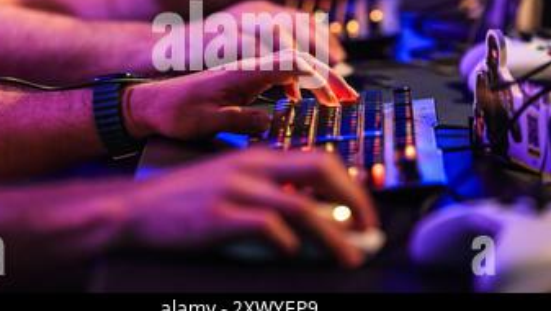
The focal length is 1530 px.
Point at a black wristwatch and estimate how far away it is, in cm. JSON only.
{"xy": [113, 115], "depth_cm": 138.9}
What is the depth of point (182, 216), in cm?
108.8
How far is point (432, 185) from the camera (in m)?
1.186
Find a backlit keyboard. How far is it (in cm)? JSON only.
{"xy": [367, 138], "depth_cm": 129.7}
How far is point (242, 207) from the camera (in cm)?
108.0
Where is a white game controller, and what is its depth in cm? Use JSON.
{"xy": [517, 59], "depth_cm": 148.4}
